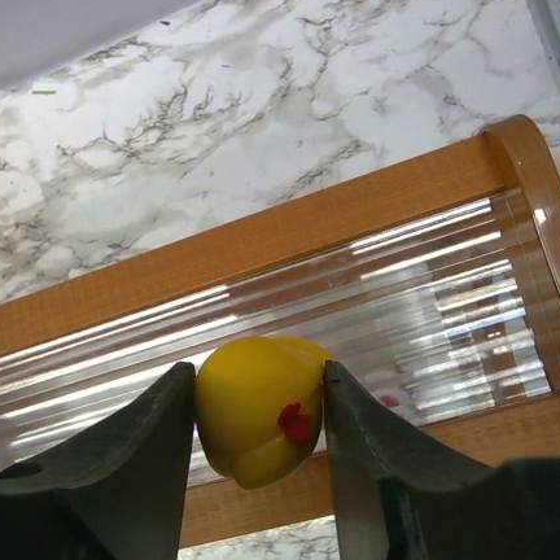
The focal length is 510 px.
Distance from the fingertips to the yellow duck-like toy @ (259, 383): 24 mm.
